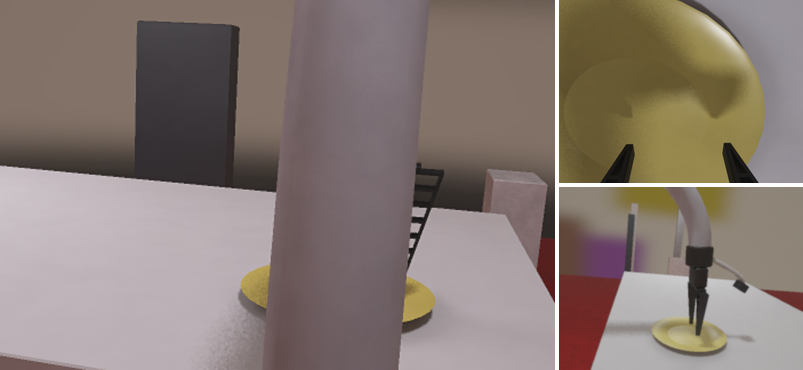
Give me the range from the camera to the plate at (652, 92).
173 millimetres
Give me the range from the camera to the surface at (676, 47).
150 millimetres
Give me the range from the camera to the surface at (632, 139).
195 millimetres
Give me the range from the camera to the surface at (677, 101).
178 millimetres
